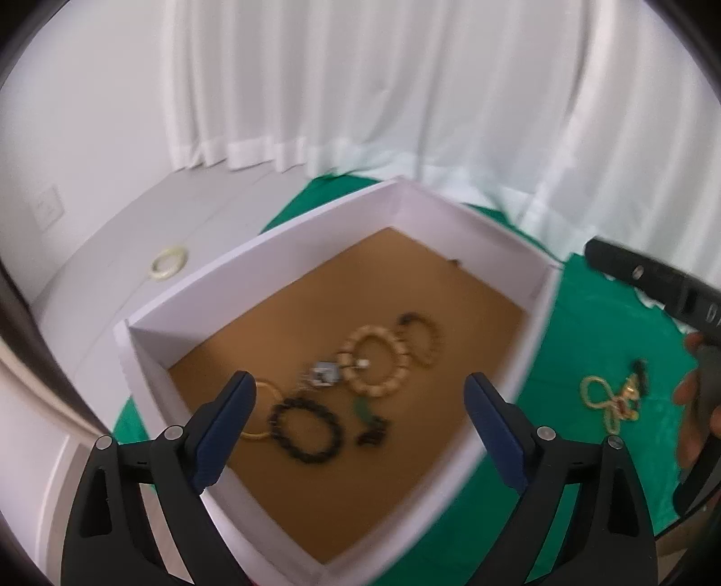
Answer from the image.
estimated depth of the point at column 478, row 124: 47 centimetres
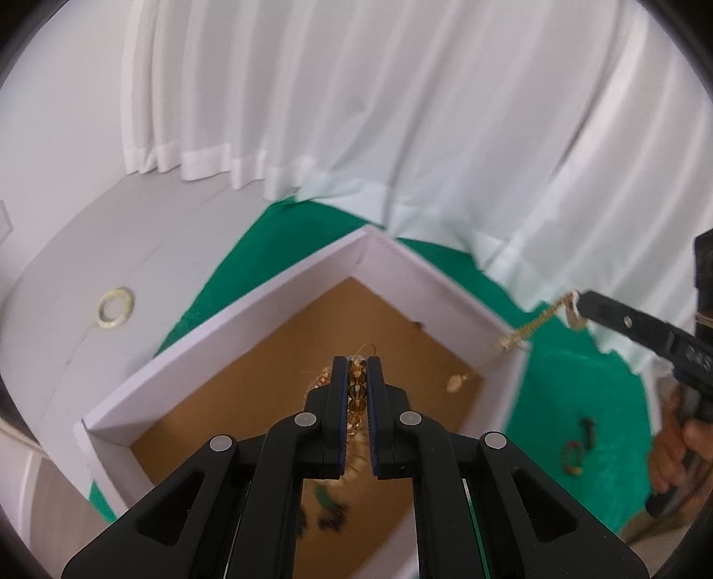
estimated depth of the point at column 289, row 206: 58 centimetres
